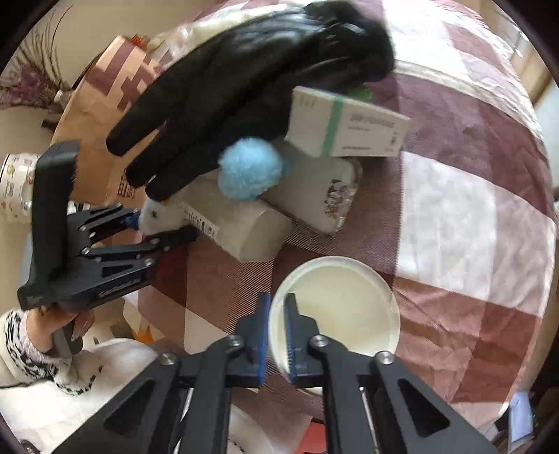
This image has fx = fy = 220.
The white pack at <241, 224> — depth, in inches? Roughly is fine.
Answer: 5
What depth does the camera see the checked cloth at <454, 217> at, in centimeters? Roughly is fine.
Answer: 13
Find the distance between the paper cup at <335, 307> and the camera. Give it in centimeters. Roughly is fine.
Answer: 14
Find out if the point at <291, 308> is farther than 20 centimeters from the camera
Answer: No.
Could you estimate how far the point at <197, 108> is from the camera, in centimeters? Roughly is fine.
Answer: 10
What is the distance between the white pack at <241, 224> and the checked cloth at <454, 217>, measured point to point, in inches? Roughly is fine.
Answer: 7
